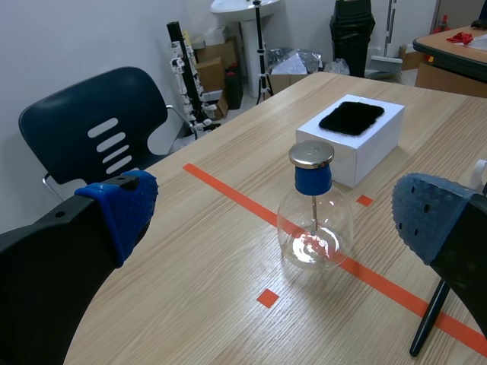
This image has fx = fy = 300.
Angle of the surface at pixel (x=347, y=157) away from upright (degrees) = 2
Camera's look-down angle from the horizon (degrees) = 38
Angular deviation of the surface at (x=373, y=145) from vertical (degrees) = 0
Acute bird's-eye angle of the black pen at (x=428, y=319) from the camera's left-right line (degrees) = 46
